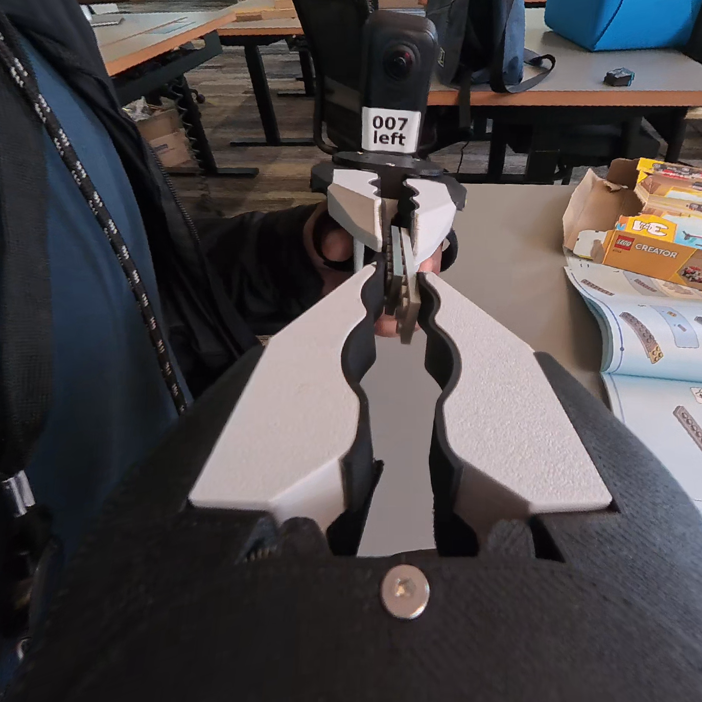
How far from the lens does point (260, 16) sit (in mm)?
2291

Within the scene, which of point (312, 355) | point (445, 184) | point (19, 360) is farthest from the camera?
point (445, 184)

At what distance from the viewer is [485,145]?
2.387 m

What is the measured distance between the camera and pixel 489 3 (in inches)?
28.64

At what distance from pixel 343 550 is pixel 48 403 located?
17.7cm

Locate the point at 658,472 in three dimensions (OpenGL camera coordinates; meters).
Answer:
(0.053, -0.020, -0.066)

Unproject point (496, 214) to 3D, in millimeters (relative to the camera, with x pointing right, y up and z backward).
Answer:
(195, 182, -499)

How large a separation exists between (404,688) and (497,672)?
0.010 meters

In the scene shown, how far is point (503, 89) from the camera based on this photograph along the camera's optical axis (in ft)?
2.591

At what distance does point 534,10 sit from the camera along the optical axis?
1.508 m

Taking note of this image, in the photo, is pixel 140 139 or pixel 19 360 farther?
pixel 140 139

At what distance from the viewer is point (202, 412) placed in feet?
0.277

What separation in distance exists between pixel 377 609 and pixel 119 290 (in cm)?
21.2

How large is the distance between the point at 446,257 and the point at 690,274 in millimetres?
279

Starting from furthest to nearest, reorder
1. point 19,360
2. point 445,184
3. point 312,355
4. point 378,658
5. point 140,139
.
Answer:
point 140,139 → point 445,184 → point 19,360 → point 312,355 → point 378,658

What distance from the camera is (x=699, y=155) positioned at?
2.021m

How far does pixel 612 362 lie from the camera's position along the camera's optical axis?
0.300 meters

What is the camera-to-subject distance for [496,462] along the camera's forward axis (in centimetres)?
7.0

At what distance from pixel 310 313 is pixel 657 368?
1.026 feet

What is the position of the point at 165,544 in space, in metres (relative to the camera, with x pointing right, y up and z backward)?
(-0.025, -0.026, -0.066)

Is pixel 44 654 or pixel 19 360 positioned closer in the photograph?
pixel 44 654

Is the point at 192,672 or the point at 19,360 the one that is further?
the point at 19,360

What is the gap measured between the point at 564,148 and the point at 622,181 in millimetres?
662
